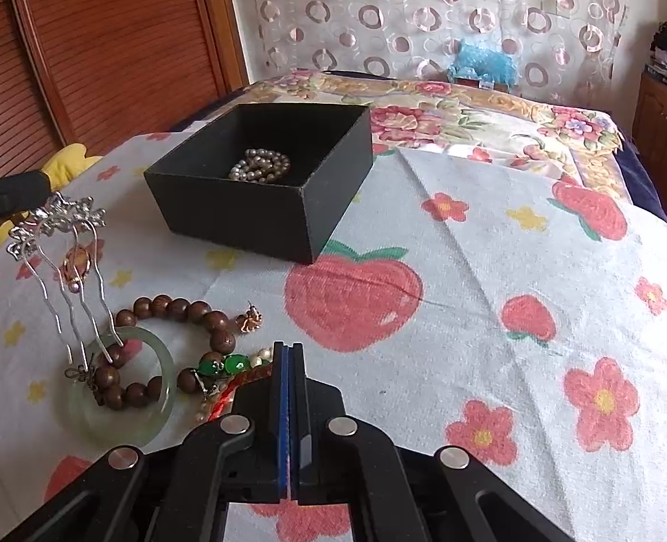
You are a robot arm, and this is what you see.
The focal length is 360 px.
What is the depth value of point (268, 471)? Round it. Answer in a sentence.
In this image, the depth of point (268, 471) is roughly 0.07m.
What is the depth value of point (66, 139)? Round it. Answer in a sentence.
In this image, the depth of point (66, 139) is roughly 0.70m.
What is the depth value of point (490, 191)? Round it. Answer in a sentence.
In this image, the depth of point (490, 191) is roughly 0.26m.
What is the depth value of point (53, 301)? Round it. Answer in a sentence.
In this image, the depth of point (53, 301) is roughly 0.22m.
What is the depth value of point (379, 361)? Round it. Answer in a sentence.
In this image, the depth of point (379, 361) is roughly 0.17m.
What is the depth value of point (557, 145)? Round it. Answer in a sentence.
In this image, the depth of point (557, 145) is roughly 0.89m.
